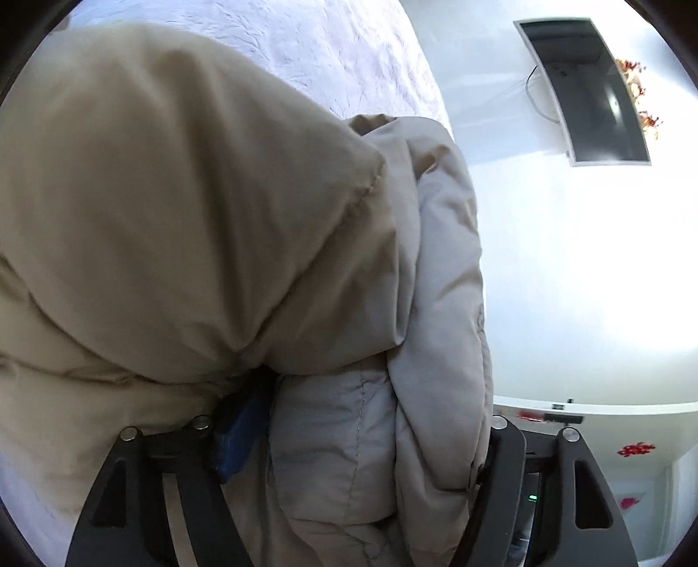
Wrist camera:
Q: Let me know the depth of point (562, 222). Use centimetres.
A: It's roughly 99.8 centimetres from the lens.
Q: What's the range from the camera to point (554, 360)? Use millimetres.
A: That's 1194 millimetres.
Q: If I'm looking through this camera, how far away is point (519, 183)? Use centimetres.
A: I'd say 105.6 centimetres.
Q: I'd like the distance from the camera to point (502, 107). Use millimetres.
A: The camera is 908 millimetres from point (502, 107).
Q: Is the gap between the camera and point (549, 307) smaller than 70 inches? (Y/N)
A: Y
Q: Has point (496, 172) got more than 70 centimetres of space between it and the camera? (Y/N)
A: Y
